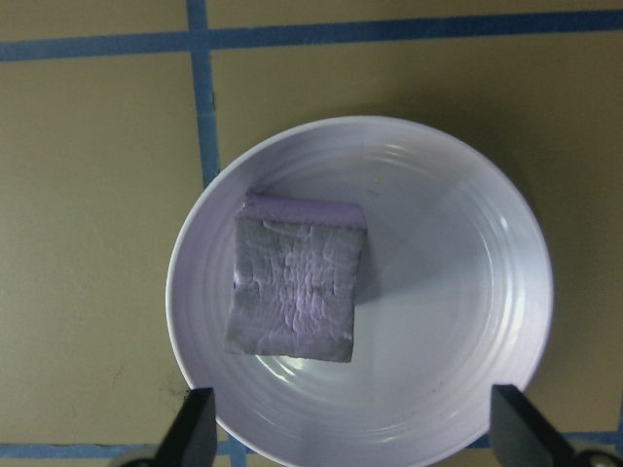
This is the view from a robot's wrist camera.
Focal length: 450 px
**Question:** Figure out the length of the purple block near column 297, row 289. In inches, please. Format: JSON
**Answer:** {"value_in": 3.0}

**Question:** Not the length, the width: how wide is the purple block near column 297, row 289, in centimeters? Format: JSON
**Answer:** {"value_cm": 5.4}

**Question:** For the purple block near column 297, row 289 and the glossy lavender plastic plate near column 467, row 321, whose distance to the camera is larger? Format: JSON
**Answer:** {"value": "glossy lavender plastic plate"}

